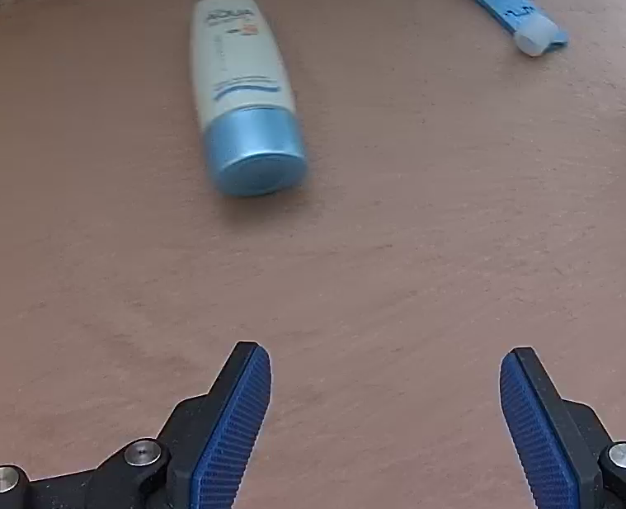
Q1. I'm wondering how far point (x=343, y=68) is from the pink tablecloth at pixel (x=383, y=234).
A1. 0.105 m.

Q2. Depth reading at point (x=92, y=97)?
A2. 0.255 m.

Q3. Taking depth into account, what's the distance between point (x=92, y=97) and point (x=294, y=439)?
A3. 0.207 m.

Q4. Hey, which is nearer the camera, point (x=479, y=380) or the pink tablecloth at pixel (x=383, y=234)?
A4. Point (x=479, y=380).

Q5. Give me the range from the camera to point (x=294, y=439).
A5. 0.174 m.

Q6. Which is further into the scene, point (x=235, y=167) or point (x=343, y=68)?
A6. Point (x=343, y=68).

